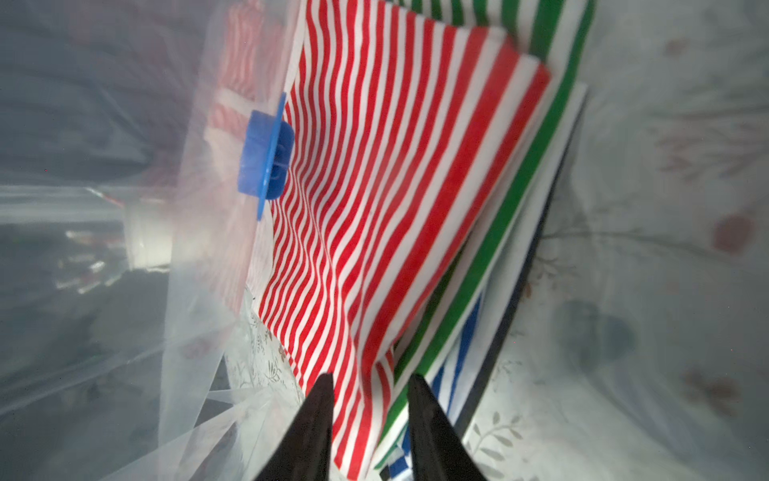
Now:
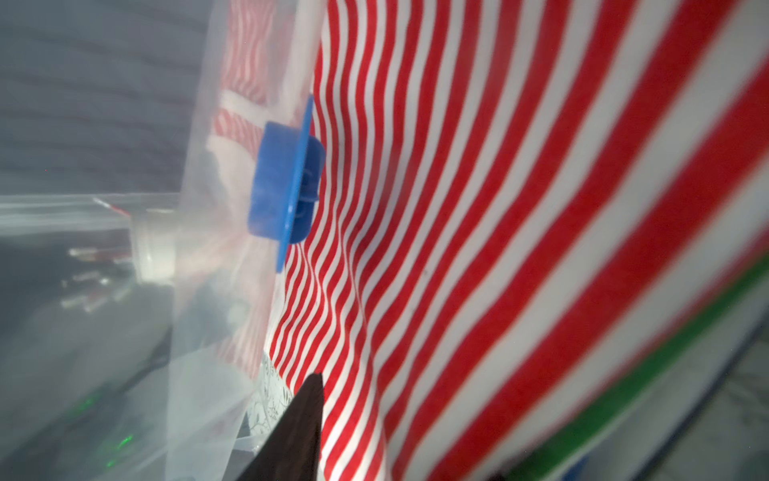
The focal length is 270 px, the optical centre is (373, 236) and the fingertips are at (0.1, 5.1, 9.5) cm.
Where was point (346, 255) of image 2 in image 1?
[314, 215]
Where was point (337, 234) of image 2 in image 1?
[306, 200]
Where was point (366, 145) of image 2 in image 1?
[334, 130]
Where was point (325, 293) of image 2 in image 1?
[305, 250]
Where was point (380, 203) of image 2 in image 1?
[341, 172]
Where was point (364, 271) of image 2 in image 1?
[328, 224]
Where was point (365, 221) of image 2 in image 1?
[329, 188]
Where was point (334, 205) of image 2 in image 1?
[305, 177]
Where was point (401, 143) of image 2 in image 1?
[357, 128]
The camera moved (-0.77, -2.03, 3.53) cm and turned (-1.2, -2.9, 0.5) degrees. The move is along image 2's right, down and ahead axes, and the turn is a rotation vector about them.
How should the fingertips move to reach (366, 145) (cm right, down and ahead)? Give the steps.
Match in image 1: (334, 130)
Lens distortion: small, but non-square pixels can throw off triangulation
Estimated depth ≈ 12.9 cm
Right of the camera ≈ -0.3 cm
Down from the camera ≈ -4.0 cm
Offset = (right, down, depth) - fingertips = (-0.3, -4.0, 12.9) - (0.1, 5.1, 9.5) = (-0.4, -9.1, 3.4) cm
Between the fingers? no
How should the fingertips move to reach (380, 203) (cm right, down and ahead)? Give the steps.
Match in image 1: (341, 172)
Lens distortion: small, but non-square pixels can throw off triangulation
Estimated depth ≈ 12.6 cm
Right of the camera = (x - centre x) · depth / focal length = (380 - 373) · 12.6 / 270 = 0.3 cm
Down from the camera = (y - centre y) · depth / focal length = (203 - 236) · 12.6 / 270 = -1.5 cm
Offset = (right, down, depth) - fingertips = (0.3, -1.5, 12.6) - (0.1, 5.1, 9.5) = (0.2, -6.6, 3.1) cm
Between the fingers? no
